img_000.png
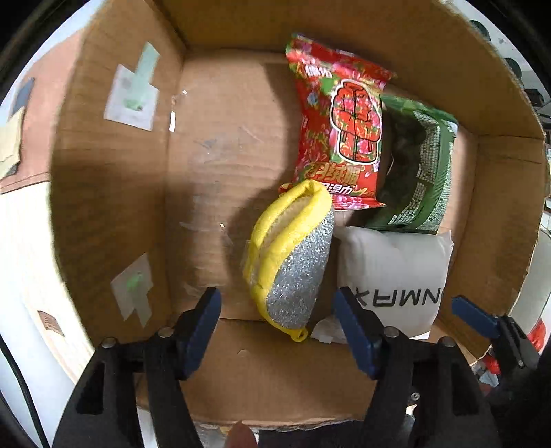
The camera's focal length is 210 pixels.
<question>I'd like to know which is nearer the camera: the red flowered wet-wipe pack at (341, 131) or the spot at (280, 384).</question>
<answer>The red flowered wet-wipe pack at (341, 131) is closer to the camera.</answer>
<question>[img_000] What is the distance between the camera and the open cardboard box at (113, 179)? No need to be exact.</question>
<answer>It's about 8 cm away.</answer>
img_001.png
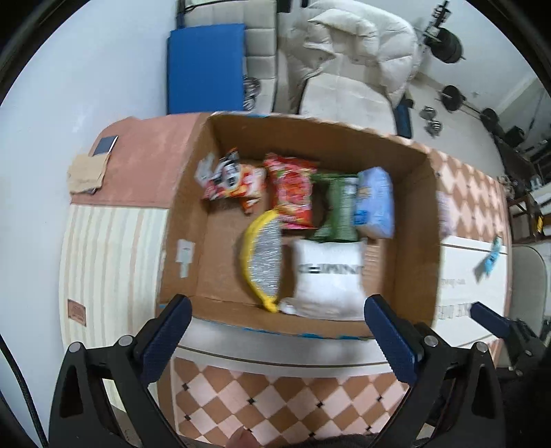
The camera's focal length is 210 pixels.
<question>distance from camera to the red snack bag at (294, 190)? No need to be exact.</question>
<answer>I'd say 30 cm.</answer>
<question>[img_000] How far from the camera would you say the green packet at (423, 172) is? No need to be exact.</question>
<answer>I'd estimate 12 cm.</answer>
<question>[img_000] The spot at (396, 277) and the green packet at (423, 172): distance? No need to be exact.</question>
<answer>Around 8 cm.</answer>
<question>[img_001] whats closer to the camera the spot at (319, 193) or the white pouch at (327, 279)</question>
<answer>Looks like the white pouch at (327, 279).</answer>
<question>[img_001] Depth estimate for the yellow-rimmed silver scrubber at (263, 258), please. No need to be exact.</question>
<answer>27 cm or so.</answer>
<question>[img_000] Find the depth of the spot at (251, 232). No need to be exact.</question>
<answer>Estimated at 16 cm.</answer>
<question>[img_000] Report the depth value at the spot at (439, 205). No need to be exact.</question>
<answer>About 12 cm from the camera.</answer>
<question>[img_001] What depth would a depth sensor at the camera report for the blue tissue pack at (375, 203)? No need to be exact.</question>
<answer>27 cm or so.</answer>
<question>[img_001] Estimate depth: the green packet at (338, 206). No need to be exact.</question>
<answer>It's about 28 cm away.</answer>
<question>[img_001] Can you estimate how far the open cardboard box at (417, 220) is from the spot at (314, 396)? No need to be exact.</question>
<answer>33 cm or so.</answer>
